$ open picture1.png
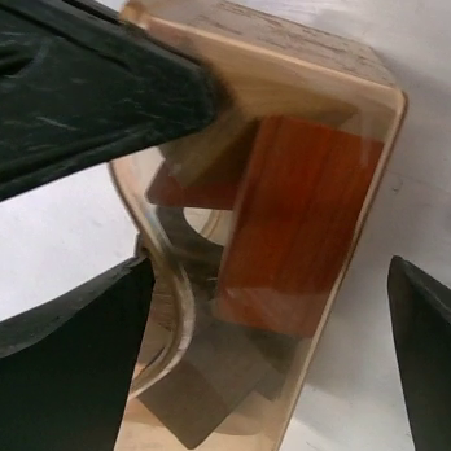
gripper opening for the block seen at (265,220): 3.0 centimeters.
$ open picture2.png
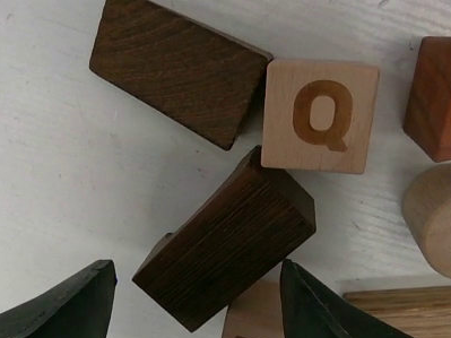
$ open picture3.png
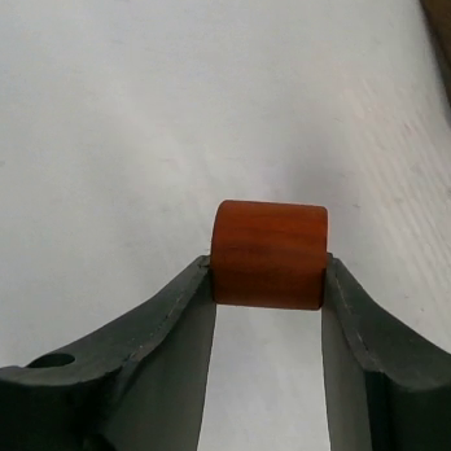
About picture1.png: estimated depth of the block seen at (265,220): 12.5 centimeters.
